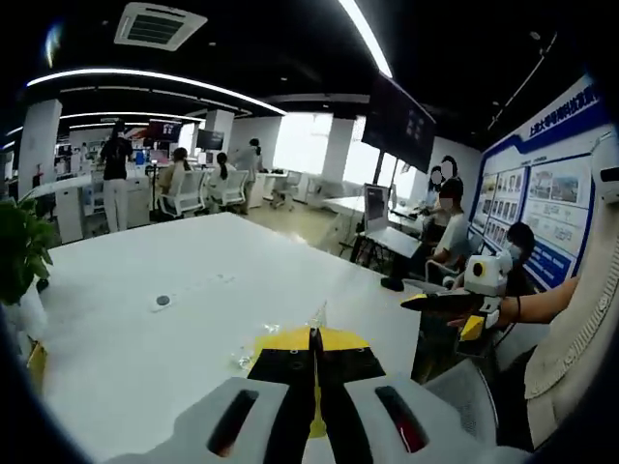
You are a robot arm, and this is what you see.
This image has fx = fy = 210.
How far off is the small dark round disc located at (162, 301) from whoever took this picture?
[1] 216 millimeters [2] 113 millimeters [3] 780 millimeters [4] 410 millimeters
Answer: [4] 410 millimeters
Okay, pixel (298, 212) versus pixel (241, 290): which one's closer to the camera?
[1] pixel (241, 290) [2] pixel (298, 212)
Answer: [1] pixel (241, 290)
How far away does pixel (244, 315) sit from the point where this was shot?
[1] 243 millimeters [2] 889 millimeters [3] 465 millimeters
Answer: [3] 465 millimeters
